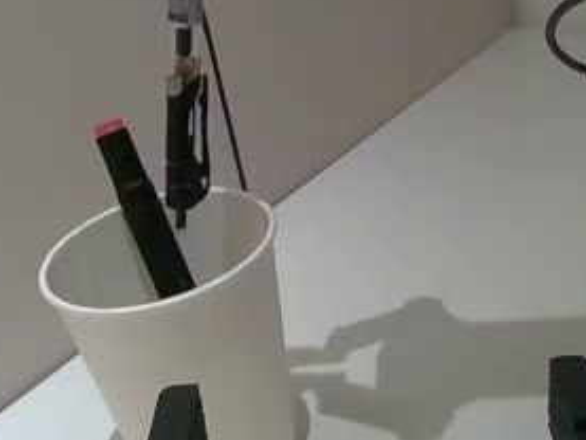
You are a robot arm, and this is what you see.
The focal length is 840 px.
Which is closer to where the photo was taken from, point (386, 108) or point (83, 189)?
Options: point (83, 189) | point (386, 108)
point (83, 189)
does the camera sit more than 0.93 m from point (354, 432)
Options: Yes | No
No
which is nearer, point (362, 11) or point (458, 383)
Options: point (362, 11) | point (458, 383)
point (458, 383)
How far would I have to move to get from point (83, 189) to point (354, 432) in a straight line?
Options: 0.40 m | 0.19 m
0.19 m
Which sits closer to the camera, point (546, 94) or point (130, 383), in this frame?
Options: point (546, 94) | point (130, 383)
point (130, 383)
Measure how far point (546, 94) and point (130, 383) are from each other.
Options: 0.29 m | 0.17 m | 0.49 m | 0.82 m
0.49 m
